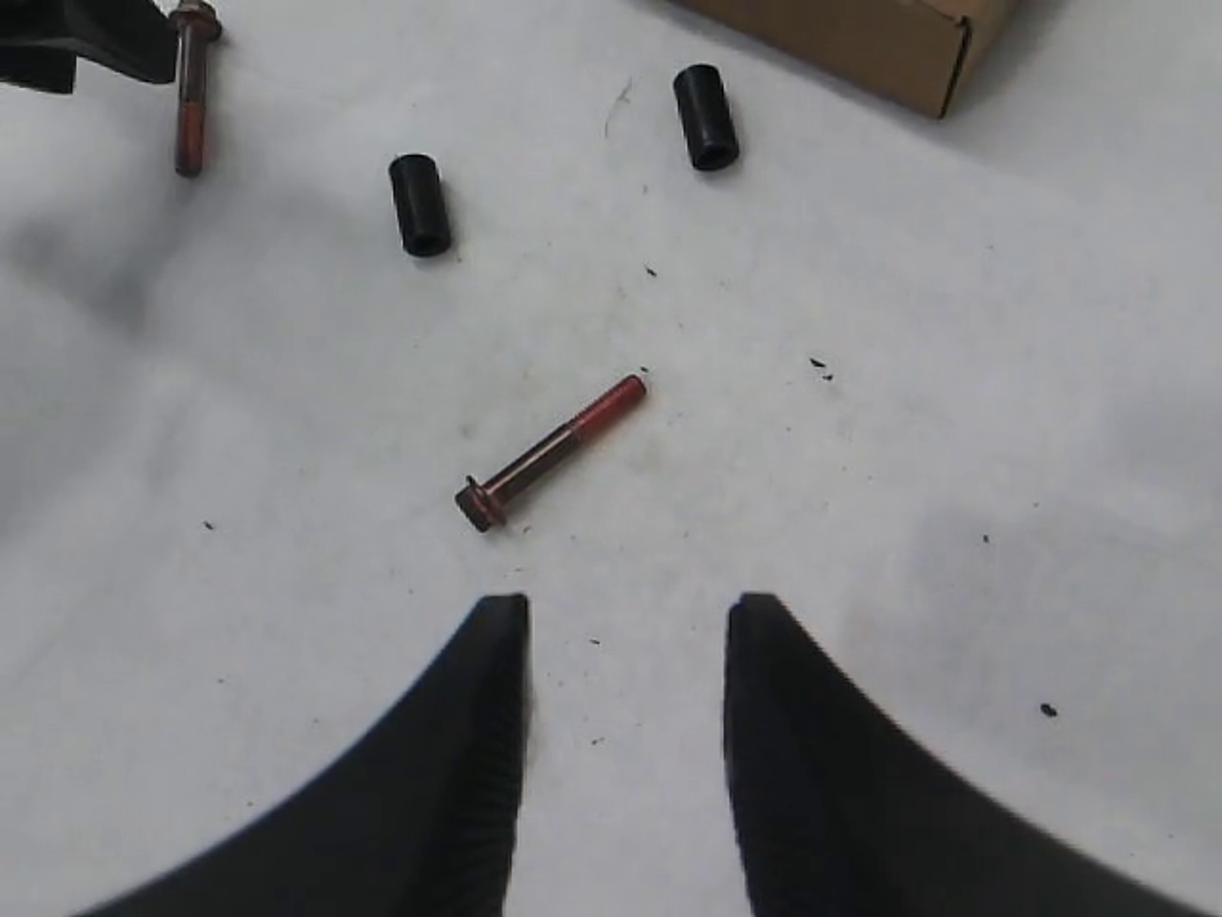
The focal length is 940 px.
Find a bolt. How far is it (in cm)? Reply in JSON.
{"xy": [485, 501], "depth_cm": 31.0}
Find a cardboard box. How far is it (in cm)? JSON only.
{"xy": [905, 48], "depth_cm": 32.0}
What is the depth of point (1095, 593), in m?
0.29
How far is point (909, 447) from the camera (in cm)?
31.3
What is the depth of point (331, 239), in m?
0.36
